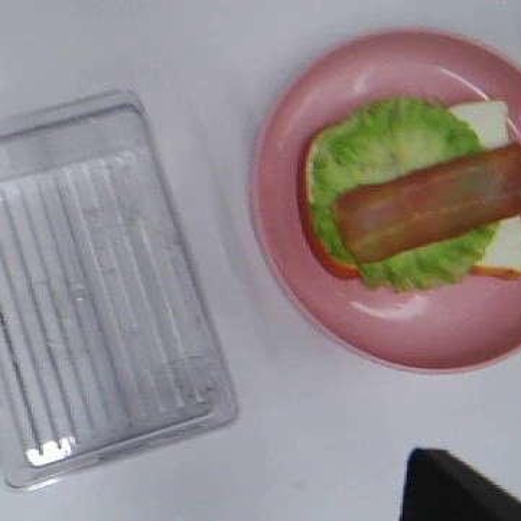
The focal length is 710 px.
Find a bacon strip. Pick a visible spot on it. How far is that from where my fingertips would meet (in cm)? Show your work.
Where the fingertips would meet: pixel (181, 502), depth ≈ 12.1 cm
Bacon strip: pixel (442, 201), depth ≈ 42.6 cm
Ahead = object depth − fingertip depth = 42.6 − 12.1 = 30.5 cm
Right of the fingertips ≈ 15.5 cm
Down from the fingertips ≈ -10.0 cm
Straight-line distance = √(ahead² + right² + down²) = √(30.5² + 15.5² + (-10.0)²) = 35.6 cm
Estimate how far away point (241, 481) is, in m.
0.43
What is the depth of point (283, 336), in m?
0.44
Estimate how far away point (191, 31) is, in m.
0.46
